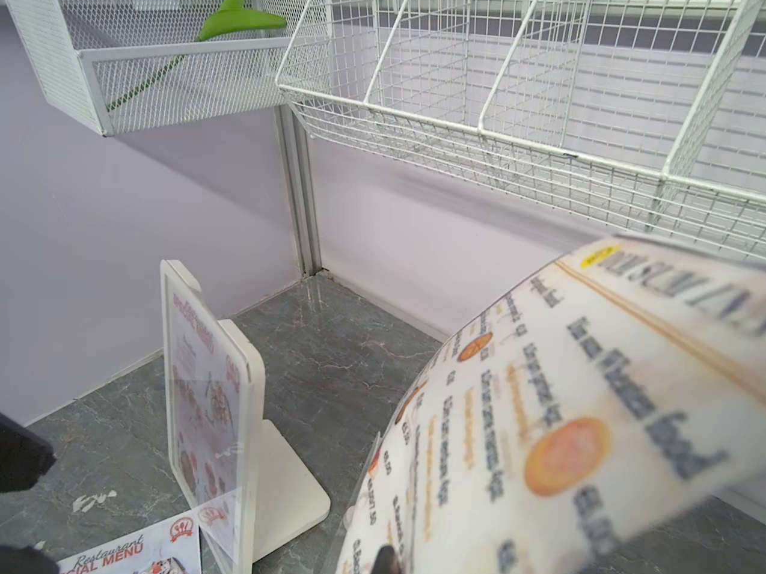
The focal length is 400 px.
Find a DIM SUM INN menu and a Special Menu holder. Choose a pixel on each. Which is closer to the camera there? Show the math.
DIM SUM INN menu: pixel (656, 387), depth: about 5.8 cm
Special Menu holder: pixel (240, 470), depth: about 27.5 cm
Depths: 5.8 < 27.5
Answer: DIM SUM INN menu
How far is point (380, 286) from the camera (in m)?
0.663
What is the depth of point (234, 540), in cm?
31.1
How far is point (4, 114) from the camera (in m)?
0.396
